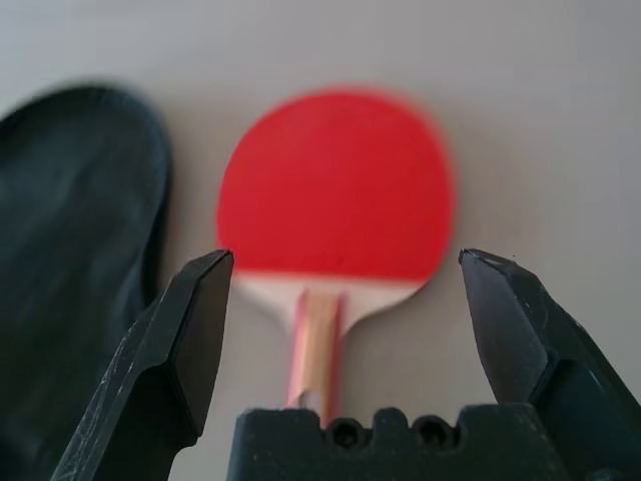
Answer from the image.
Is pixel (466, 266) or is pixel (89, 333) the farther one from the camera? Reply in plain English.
Of pixel (466, 266) and pixel (89, 333), the more remote from the camera is pixel (89, 333).
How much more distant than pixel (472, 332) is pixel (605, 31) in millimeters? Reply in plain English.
Pixel (605, 31) is more remote from the camera than pixel (472, 332) by 83 mm.
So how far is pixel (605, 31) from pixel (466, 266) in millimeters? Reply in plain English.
The segment joining pixel (605, 31) and pixel (466, 266) has a length of 309 mm.
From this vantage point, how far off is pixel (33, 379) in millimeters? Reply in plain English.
The distance from the camera to pixel (33, 379) is 241 mm.
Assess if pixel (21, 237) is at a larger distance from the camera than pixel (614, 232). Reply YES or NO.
YES.
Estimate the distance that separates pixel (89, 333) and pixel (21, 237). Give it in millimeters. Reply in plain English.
The real-world distance between pixel (89, 333) and pixel (21, 237) is approximately 103 mm.
